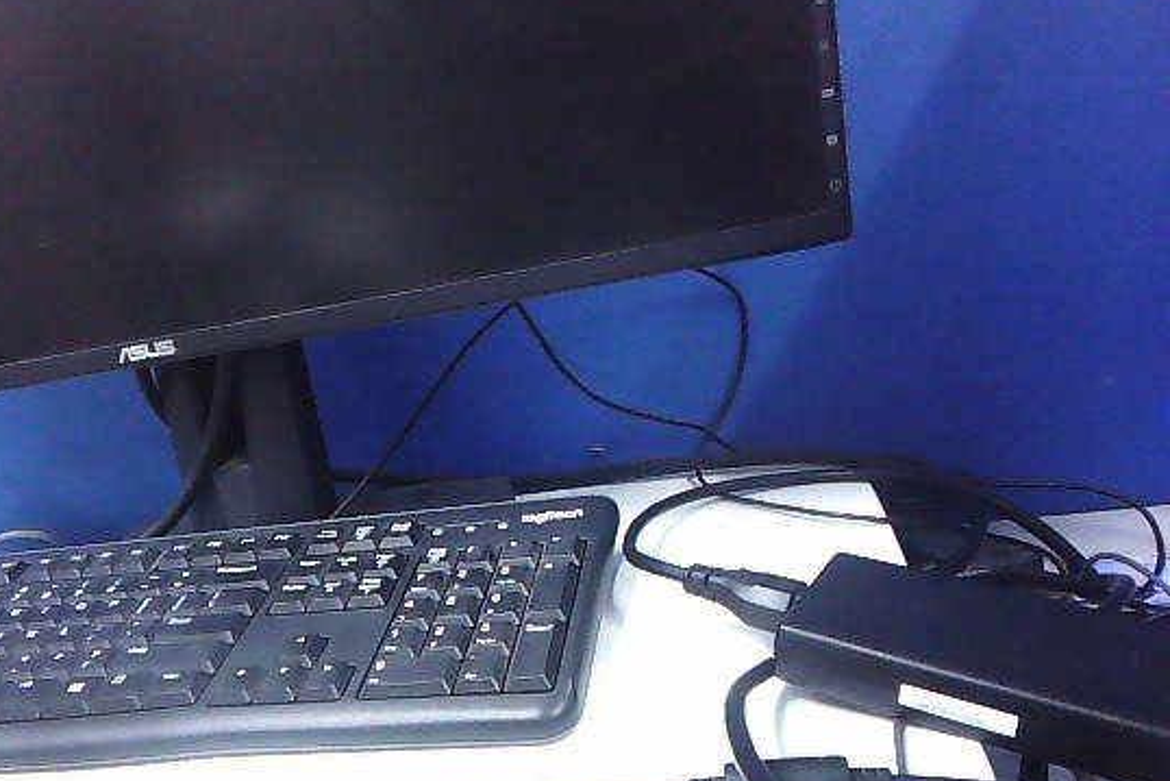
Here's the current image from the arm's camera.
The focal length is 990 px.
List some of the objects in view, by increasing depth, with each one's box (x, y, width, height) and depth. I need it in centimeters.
- black power cable: [624, 455, 492, 148], 45.1 cm
- black power cable: [137, 357, 98, 180], 50.6 cm
- black power cable: [133, 365, 32, 57], 53.2 cm
- black power cable: [692, 268, 58, 189], 57.5 cm

